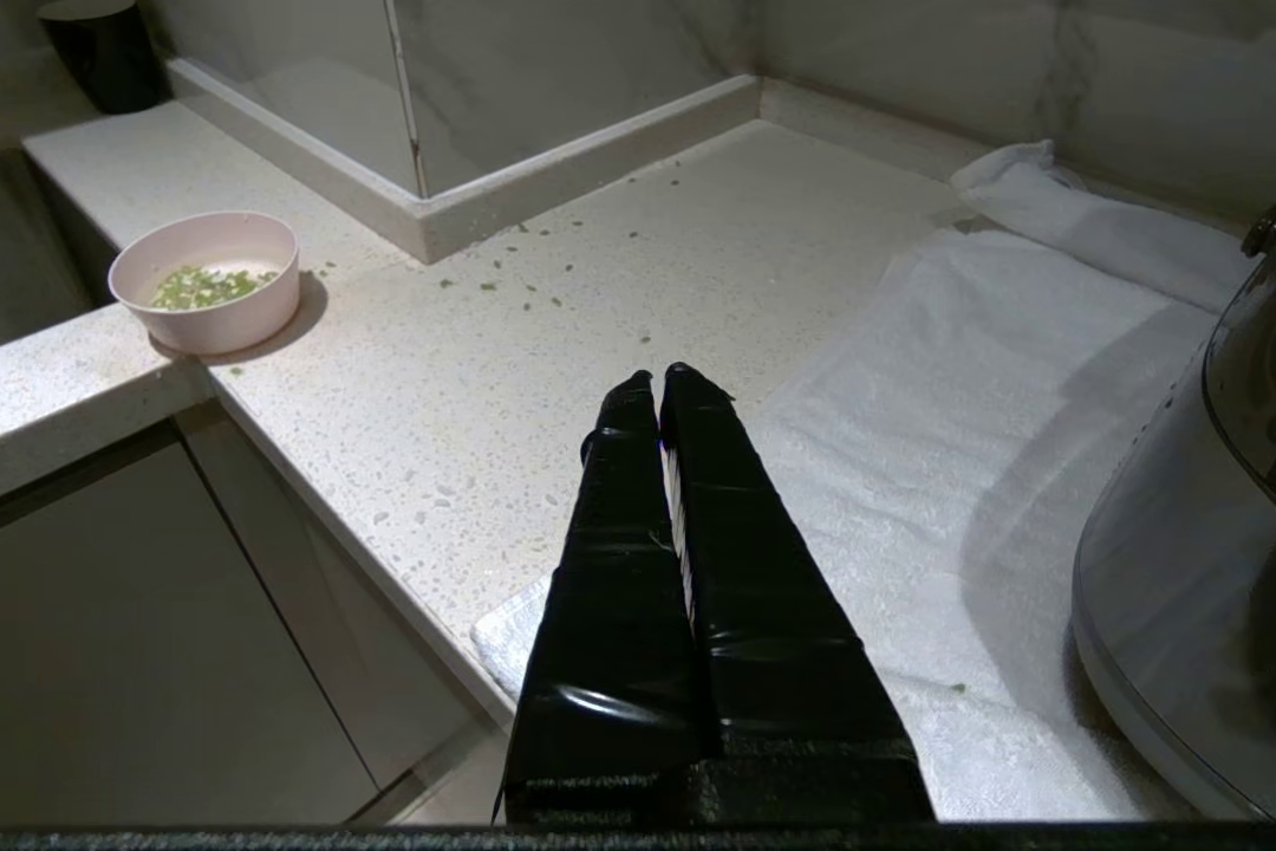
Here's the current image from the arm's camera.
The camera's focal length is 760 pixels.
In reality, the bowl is 12.0 cm wide.
